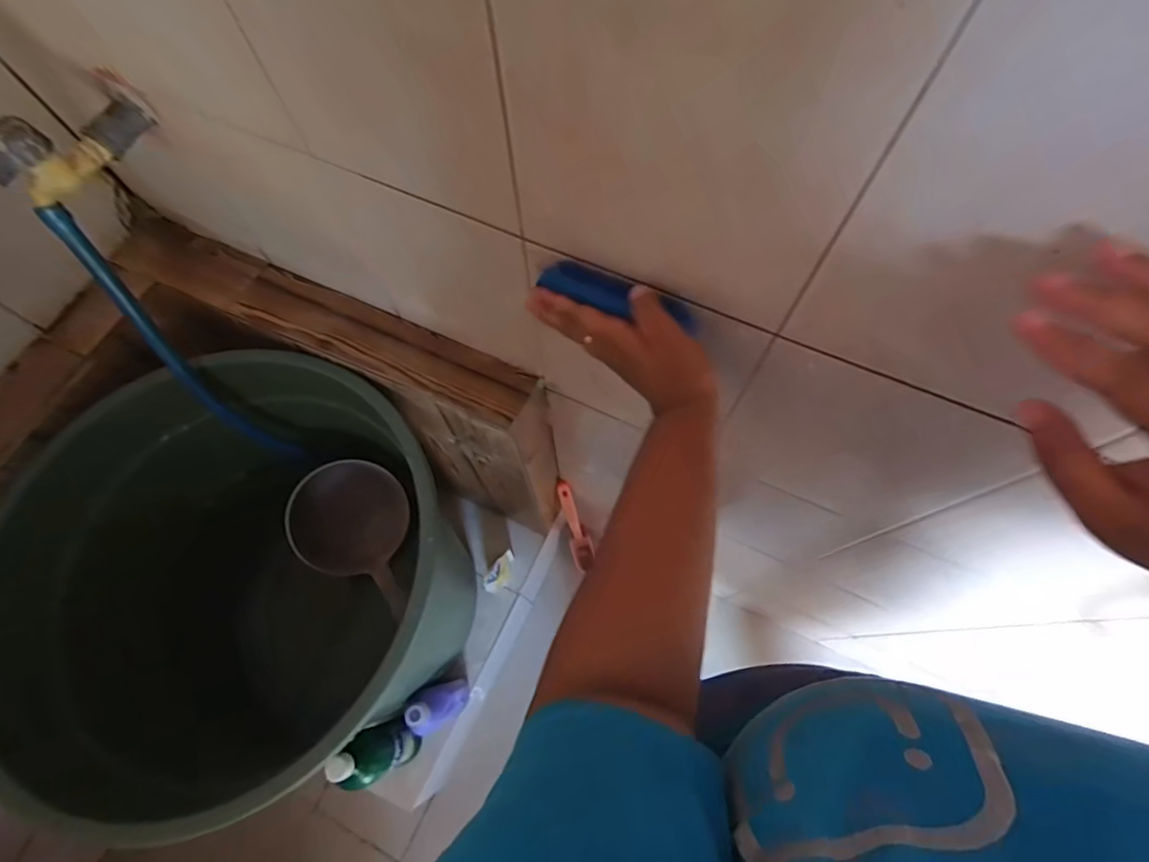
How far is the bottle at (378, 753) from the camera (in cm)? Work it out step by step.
Endpoints: (327, 780), (411, 730)
Actual size ≈ 15.1 cm
Apparent size = √((411 − 327)² + (780 − 730)²) = 98 px
Focal length ≈ 540 px
Distance = focal length × actual size ÷ apparent size = 540 × 15.1 ÷ 98 = 83.2 cm
